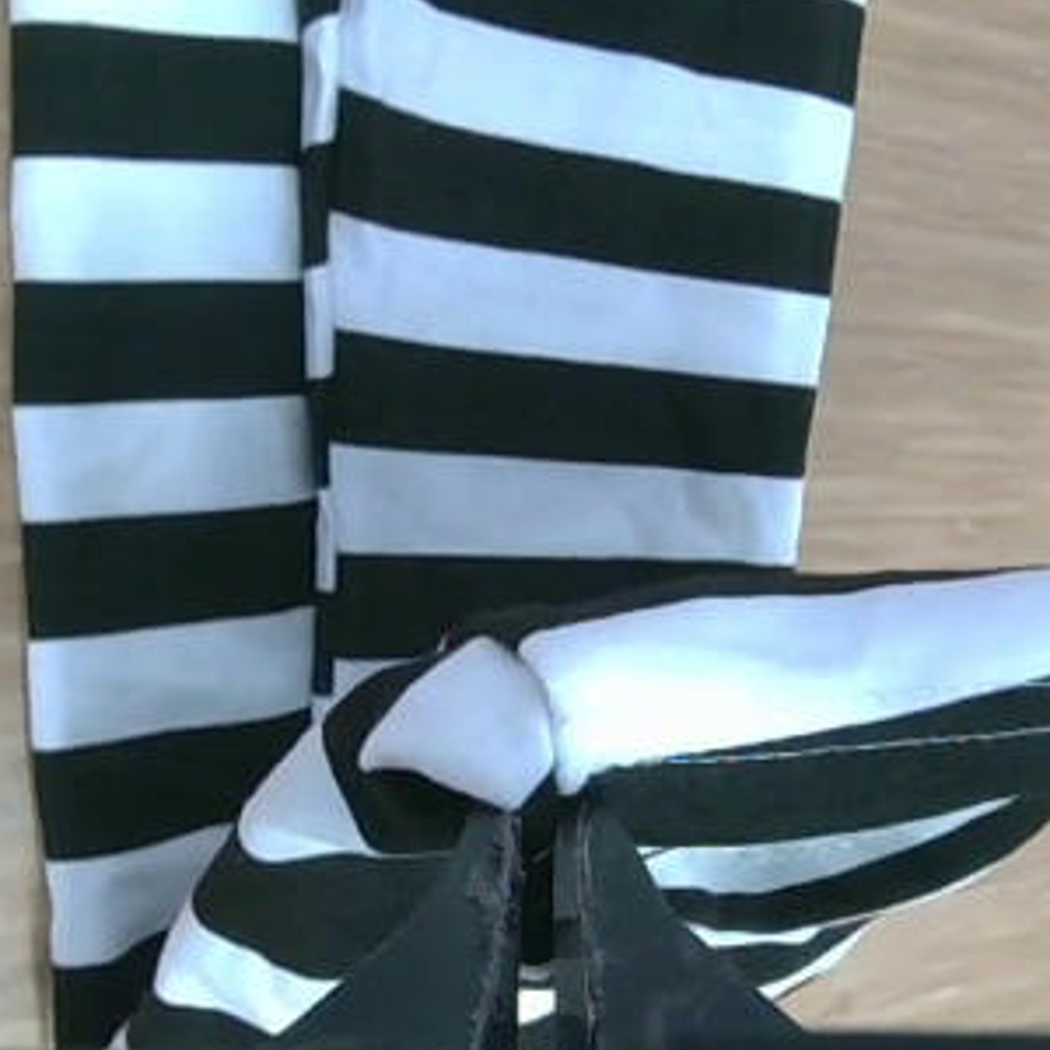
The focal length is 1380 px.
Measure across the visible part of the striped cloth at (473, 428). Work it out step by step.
Actual size ≈ 15.7 cm
Edge pixels: (15, 428), (806, 428)
Apparent size = 806 − 15 = 791 px
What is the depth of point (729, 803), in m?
0.157
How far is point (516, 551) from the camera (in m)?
0.268
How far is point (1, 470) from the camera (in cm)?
22.6
